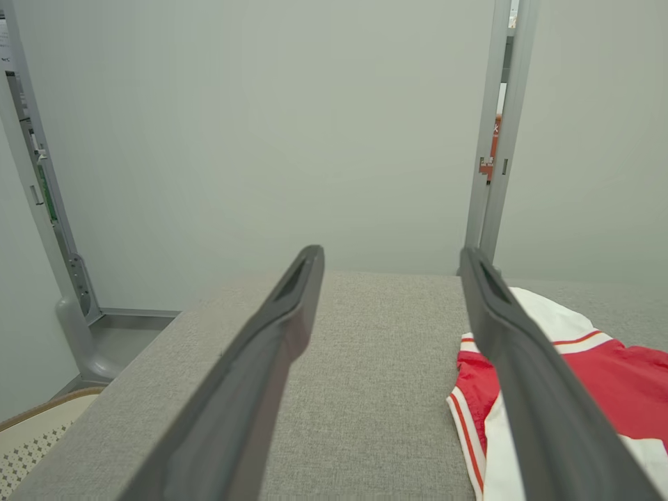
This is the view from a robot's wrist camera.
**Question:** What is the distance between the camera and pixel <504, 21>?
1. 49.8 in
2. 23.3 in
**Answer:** 2.

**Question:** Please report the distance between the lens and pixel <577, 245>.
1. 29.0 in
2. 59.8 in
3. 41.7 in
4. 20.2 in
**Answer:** 1.

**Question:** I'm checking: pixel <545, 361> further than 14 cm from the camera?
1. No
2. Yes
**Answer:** 1.

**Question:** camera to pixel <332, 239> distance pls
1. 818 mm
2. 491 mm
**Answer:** 1.

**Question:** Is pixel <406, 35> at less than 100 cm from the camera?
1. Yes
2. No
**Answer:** 1.

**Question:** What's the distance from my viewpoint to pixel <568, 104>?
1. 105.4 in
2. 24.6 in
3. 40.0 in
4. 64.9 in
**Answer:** 2.

